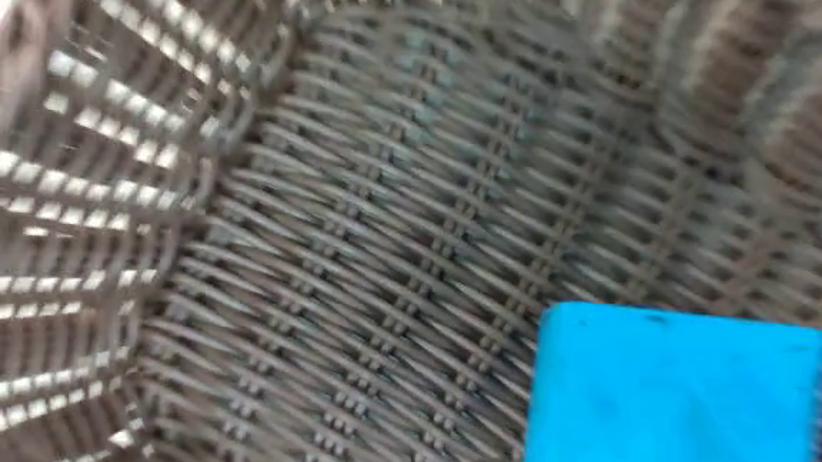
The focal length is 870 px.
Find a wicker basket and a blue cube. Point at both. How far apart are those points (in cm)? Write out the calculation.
Wicker basket: at (318, 151), depth ≈ 21.2 cm
Blue cube: at (674, 428), depth ≈ 16.2 cm
Offset across the image ≈ 9.4 cm
Depth offset = 21.2 − 16.2 = 5.0 cm
Straight-line distance = √(offset across the image² + depth offset²) = √(9.4² + 5.0²) = 10.6 cm
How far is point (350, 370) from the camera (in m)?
0.212
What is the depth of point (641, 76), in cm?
19.9
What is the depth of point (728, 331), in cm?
16.2
